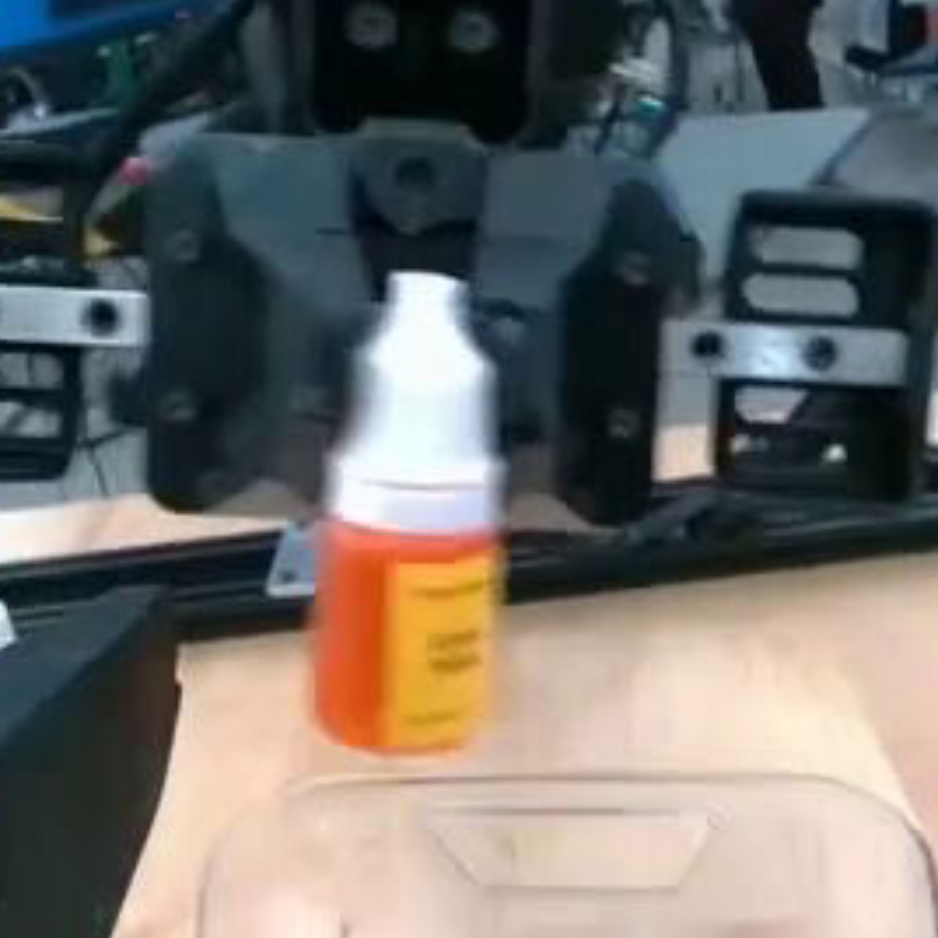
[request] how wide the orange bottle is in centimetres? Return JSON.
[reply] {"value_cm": 1.7}
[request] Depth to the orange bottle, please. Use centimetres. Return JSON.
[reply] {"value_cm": 10.7}
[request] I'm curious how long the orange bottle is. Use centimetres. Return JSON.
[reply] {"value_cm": 4.6}
